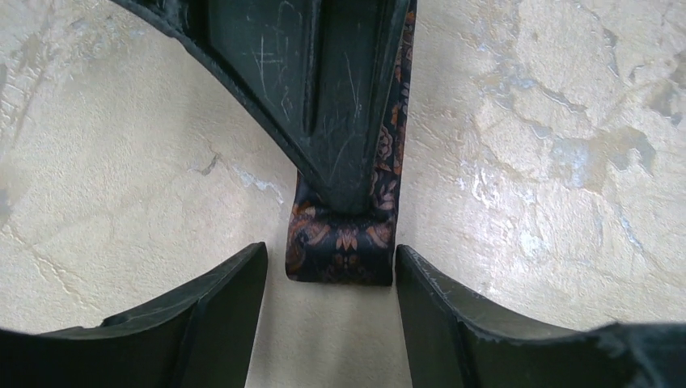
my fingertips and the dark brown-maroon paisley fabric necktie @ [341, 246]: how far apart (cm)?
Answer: 1.5 cm.
